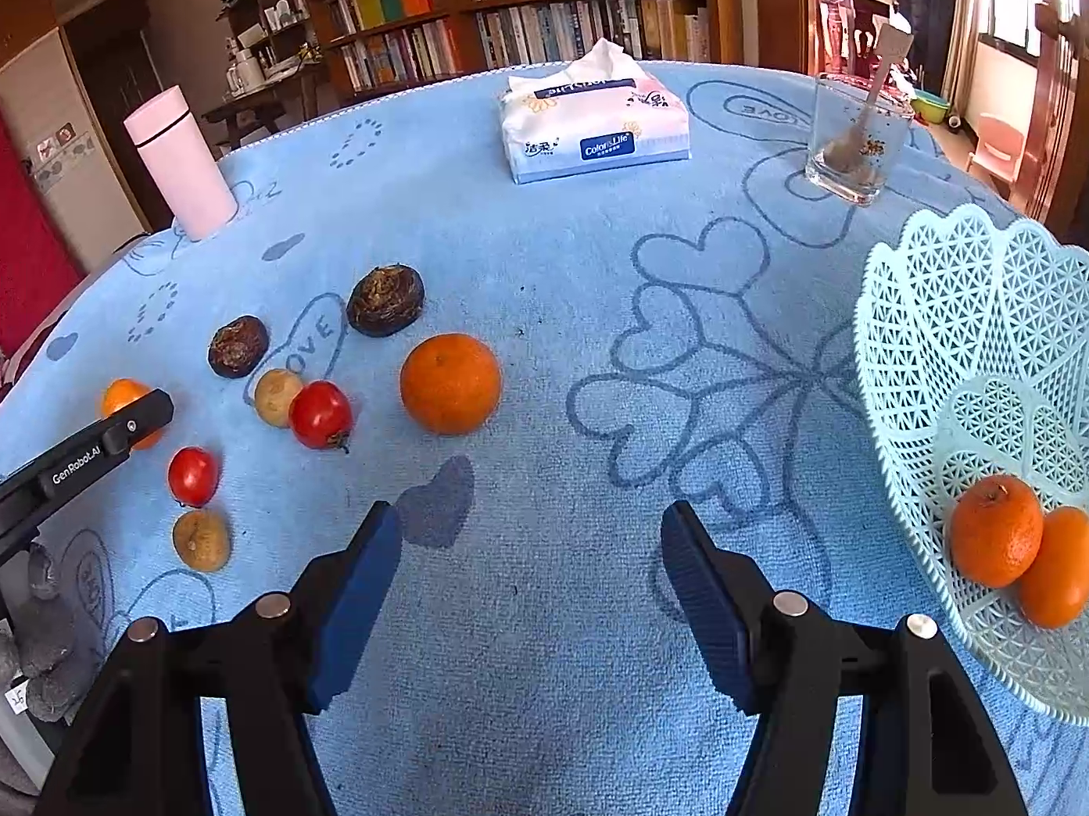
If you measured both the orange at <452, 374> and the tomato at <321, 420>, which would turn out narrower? The tomato
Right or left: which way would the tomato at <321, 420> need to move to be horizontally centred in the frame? Right
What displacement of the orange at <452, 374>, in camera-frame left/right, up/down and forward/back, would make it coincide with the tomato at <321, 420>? 5.7 cm to the left, 1.8 cm down, 1.1 cm forward
